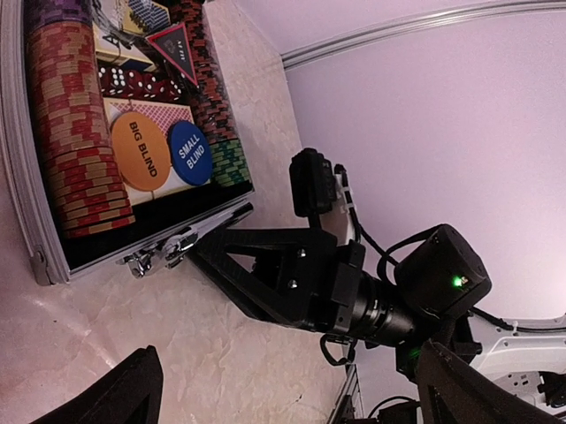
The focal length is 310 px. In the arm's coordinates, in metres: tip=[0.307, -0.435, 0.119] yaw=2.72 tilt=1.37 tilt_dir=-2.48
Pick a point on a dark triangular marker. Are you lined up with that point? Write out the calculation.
Dark triangular marker: pixel (170, 41)
Where the gripper would land, going straight down: (93, 359)
Error right in the image ~ -0.046 m (measured parallel to the ground, though from here the point appears right of the landing spot)
Error up in the image ~ 0.204 m
Image right, in the arm's axes = (cos(yaw), sin(yaw)) = (cos(2.72), sin(2.72)) = (-0.912, 0.409)
Image up, in the arm's axes = (-sin(yaw), cos(yaw)) = (-0.409, -0.912)
Move = error right * image right + error up * image up = -0.046 * (-0.912, 0.409) + 0.204 * (-0.409, -0.912) = (-0.041, -0.205) m
Target = tip + move = (0.307, -0.435) + (-0.041, -0.205) = (0.266, -0.640) m
Distance to move = sqrt((-0.041)**2 + (-0.205)**2) = 0.209 m
Lined up (within 0.02 m)? 0.209 >= 0.02, so no
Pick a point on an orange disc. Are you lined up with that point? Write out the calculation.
Orange disc: pixel (140, 146)
Where the gripper would land, going straight down: (93, 359)
Error right in the image ~ -0.027 m (measured parallel to the ground, though from here the point appears right of the landing spot)
Error up in the image ~ 0.113 m
Image right, in the arm's axes = (cos(yaw), sin(yaw)) = (cos(2.72), sin(2.72)) = (-0.912, 0.409)
Image up, in the arm's axes = (-sin(yaw), cos(yaw)) = (-0.409, -0.912)
Move = error right * image right + error up * image up = -0.027 * (-0.912, 0.409) + 0.113 * (-0.409, -0.912) = (-0.022, -0.114) m
Target = tip + move = (0.307, -0.435) + (-0.022, -0.114) = (0.285, -0.549) m
Distance to move = sqrt((-0.022)**2 + (-0.114)**2) = 0.116 m
Lined up (within 0.02 m)? 0.116 >= 0.02, so no
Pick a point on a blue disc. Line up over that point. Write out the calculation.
Blue disc: pixel (191, 156)
Where the gripper would land, going straight down: (93, 359)
Error right in the image ~ 0.016 m
Error up in the image ~ 0.140 m
Image right, in the arm's axes = (cos(yaw), sin(yaw)) = (cos(2.72), sin(2.72)) = (-0.912, 0.409)
Image up, in the arm's axes = (-sin(yaw), cos(yaw)) = (-0.409, -0.912)
Move = error right * image right + error up * image up = 0.016 * (-0.912, 0.409) + 0.140 * (-0.409, -0.912) = (-0.072, -0.121) m
Target = tip + move = (0.307, -0.435) + (-0.072, -0.121) = (0.235, -0.556) m
Distance to move = sqrt((-0.072)**2 + (-0.121)**2) = 0.141 m
Lined up before the move (within 0.02 m)? 0.141 >= 0.02, so no
